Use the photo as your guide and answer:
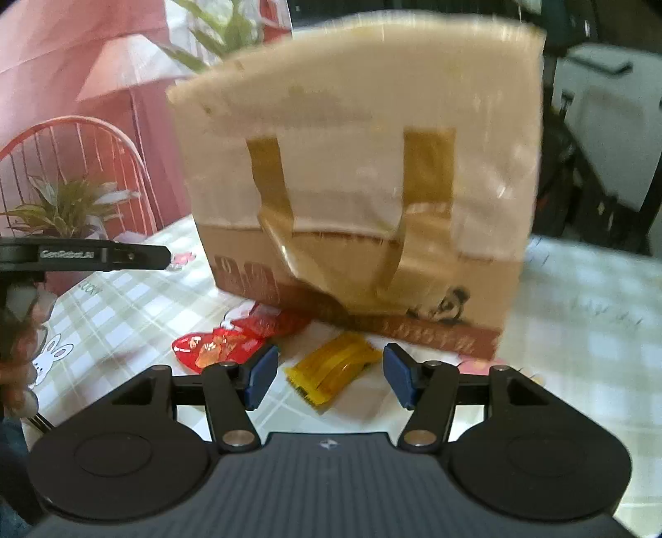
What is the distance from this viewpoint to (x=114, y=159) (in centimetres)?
45.9

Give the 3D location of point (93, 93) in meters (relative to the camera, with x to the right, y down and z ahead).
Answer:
(-0.437, -0.334, 0.372)

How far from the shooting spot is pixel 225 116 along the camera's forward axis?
0.193m

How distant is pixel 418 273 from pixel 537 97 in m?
0.109

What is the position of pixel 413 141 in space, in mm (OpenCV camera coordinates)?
(44, -69, 147)

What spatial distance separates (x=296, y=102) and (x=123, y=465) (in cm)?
18.6

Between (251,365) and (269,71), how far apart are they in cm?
16.3

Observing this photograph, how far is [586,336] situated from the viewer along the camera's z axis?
0.197 m

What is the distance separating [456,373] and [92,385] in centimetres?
31.3

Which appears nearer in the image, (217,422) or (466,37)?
(217,422)

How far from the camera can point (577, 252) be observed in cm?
30.8

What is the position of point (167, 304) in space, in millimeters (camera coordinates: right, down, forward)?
(-189, 37, 326)

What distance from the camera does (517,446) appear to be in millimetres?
47

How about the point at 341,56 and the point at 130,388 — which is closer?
the point at 130,388

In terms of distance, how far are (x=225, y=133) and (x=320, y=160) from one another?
0.083 metres

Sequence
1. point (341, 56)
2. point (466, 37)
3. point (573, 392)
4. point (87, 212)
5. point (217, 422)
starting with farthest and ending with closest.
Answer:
point (87, 212), point (573, 392), point (341, 56), point (466, 37), point (217, 422)

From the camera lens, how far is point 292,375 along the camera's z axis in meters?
0.215

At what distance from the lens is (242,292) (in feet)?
1.001

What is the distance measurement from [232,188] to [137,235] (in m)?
0.448

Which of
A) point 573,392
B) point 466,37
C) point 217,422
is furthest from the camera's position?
point 573,392

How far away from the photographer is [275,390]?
213 millimetres

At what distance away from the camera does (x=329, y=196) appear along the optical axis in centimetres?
19.0

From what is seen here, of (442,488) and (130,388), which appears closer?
(442,488)
